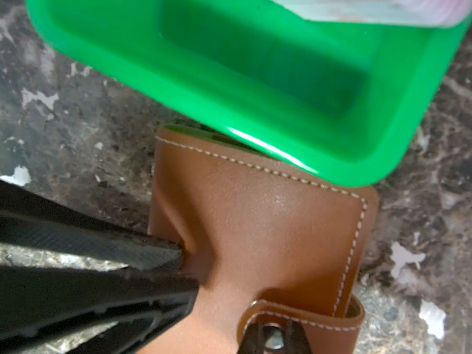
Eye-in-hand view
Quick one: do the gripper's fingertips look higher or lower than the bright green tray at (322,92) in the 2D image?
The gripper's fingertips are lower in the 2D image.
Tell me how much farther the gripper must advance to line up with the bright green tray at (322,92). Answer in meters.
Around 0.038 m forward.
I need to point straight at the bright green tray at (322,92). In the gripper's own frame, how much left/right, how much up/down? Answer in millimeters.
You'd move 19 mm to the right and 66 mm up.
